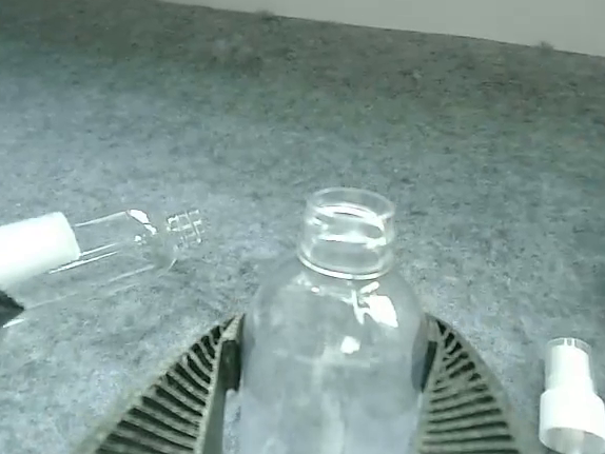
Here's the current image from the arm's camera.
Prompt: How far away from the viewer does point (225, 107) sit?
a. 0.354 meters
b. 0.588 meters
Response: a.

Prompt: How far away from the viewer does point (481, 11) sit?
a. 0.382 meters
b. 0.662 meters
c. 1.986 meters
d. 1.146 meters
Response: a.

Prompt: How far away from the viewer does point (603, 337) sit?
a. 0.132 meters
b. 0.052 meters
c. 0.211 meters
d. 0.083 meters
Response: c.

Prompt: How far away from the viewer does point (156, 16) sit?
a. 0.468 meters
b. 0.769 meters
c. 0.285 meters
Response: a.

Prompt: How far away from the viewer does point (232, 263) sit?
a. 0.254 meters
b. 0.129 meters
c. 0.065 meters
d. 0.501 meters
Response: a.

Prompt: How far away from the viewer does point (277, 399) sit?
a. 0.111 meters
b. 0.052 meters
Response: a.

